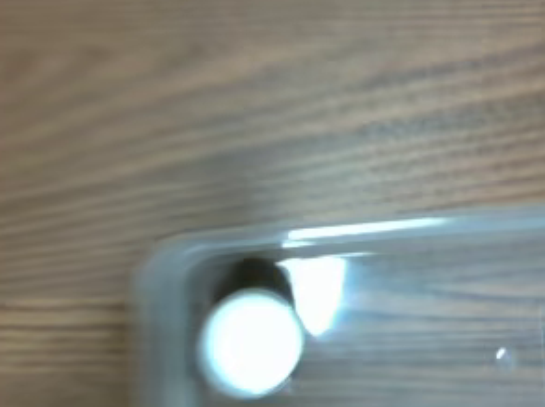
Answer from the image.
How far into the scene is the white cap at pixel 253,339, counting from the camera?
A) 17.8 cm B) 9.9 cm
A
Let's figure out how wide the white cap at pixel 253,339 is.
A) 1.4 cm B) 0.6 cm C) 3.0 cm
C
